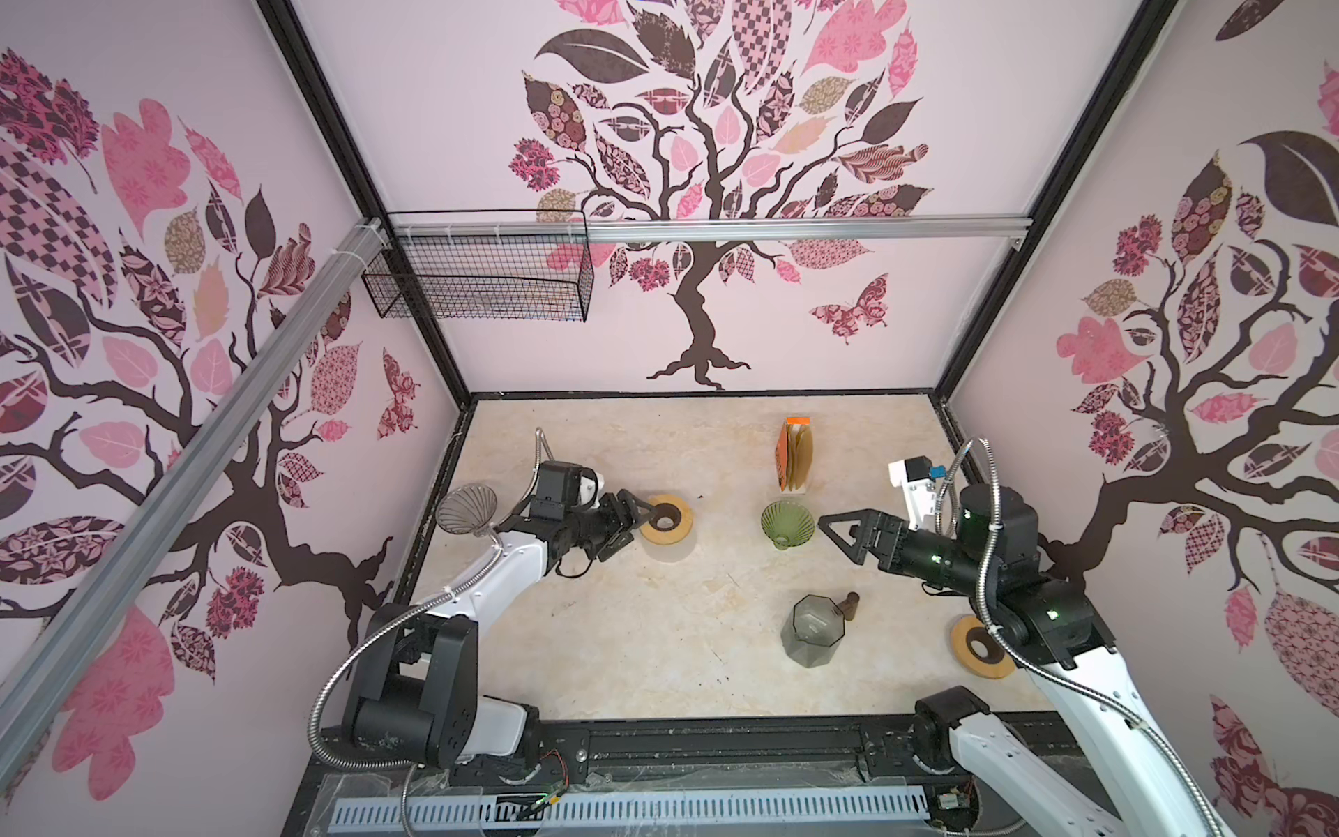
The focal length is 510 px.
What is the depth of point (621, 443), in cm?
113.7
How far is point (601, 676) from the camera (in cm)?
82.9
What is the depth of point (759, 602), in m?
0.912
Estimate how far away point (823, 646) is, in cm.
77.7
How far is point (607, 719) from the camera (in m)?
0.795
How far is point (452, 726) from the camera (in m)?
0.441
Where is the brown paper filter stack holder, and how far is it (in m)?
(793, 450), 1.032 m
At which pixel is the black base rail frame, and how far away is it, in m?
(731, 755), 0.766 m
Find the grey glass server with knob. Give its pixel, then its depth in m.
(814, 630), 0.917 m
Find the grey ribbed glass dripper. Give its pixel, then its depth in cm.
(463, 510), 96.8 cm
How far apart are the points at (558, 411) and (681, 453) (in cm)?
31.8
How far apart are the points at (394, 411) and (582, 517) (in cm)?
49.7
